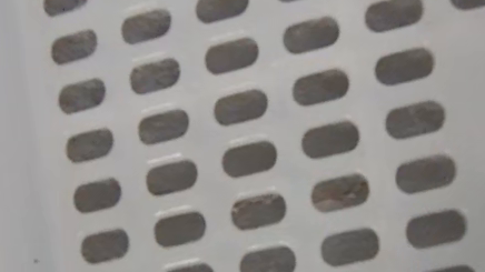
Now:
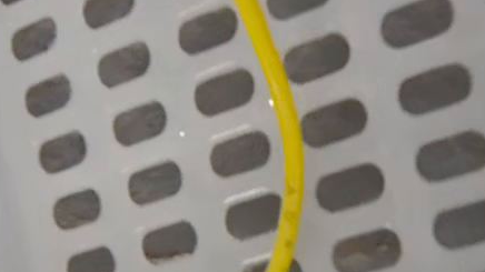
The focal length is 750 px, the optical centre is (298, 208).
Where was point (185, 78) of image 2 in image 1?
[198, 42]
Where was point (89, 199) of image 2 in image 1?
[102, 137]
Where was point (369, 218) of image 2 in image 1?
[344, 165]
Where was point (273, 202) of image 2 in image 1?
[265, 148]
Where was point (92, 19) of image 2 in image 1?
out of view
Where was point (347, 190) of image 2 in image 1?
[328, 141]
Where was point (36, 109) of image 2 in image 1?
[60, 57]
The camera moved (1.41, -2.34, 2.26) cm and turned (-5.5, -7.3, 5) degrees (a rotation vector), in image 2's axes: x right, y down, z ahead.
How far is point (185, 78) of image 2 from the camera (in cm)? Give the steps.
Match in image 1: (198, 42)
Lens distortion: small, but non-square pixels can throw off triangulation
Depth: about 11.9 cm
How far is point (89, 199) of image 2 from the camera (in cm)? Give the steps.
Match in image 1: (102, 137)
Lens distortion: small
Without the rotation = (102, 137) rotated by (5.5, 7.3, -5) degrees = (191, 79)
Parallax in y = 79 - 199 = -120 px
Pixels from centre = 79 - 208 = -129 px
Depth = (focal length * move down - pixels from centre * move ahead) / parallax = (750 * (-2.34) - (-129) * 2.26) / (-120) = (-1755 - (-291.54)) / (-120) = -1463.46 / (-120) = 12.2 cm
